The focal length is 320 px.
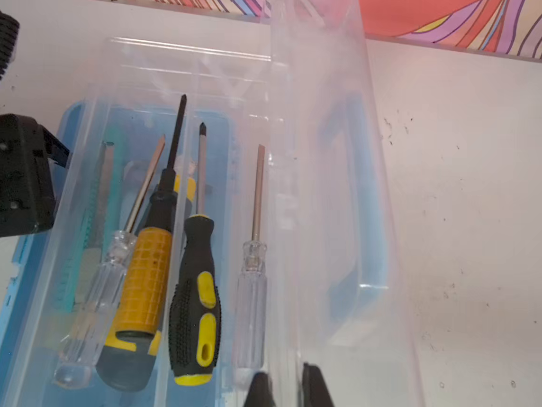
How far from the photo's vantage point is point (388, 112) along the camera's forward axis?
1.455 ft

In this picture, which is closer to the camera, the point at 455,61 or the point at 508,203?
the point at 508,203

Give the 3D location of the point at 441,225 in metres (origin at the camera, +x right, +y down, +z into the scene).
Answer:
(0.207, 0.025, 0.378)

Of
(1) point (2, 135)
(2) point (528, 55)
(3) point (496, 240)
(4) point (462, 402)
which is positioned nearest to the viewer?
(1) point (2, 135)

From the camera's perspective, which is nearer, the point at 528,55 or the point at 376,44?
the point at 376,44

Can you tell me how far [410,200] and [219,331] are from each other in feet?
0.949

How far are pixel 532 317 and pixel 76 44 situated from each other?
64.0 cm

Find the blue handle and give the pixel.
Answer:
(372, 226)

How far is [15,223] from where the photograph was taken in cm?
19.5

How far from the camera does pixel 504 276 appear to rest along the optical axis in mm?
359

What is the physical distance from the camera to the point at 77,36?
0.439 m

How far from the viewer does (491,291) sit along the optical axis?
35.0 cm

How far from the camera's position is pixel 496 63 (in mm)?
514

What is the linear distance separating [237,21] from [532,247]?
497 millimetres

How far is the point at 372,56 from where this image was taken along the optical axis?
48.8 cm

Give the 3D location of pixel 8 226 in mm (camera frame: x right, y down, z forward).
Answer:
(-156, 13, 196)

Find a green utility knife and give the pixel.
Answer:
(106, 198)

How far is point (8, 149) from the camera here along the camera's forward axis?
0.627 feet
